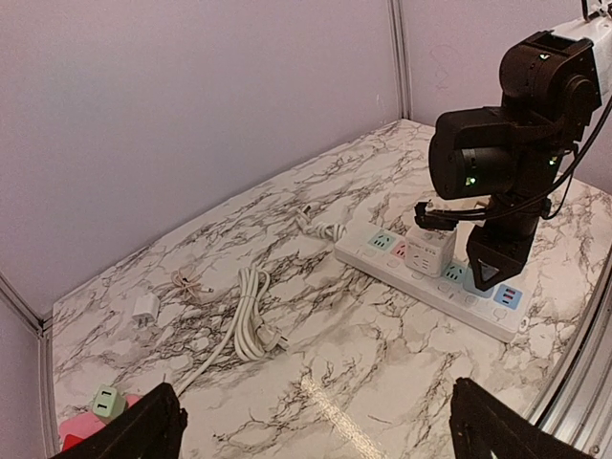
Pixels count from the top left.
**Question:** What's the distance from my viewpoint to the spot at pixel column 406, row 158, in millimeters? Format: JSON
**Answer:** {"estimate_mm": 754}

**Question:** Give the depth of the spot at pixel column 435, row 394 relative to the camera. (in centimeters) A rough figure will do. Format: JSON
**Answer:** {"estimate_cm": 32}

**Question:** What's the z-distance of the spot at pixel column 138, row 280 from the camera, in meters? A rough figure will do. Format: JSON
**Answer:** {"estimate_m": 0.57}

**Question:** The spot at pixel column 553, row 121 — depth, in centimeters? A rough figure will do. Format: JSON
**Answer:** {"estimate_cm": 19}

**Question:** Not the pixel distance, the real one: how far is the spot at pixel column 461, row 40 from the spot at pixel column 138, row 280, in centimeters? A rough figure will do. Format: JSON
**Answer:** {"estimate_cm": 97}

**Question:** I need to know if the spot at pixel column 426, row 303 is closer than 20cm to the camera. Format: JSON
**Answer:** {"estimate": false}

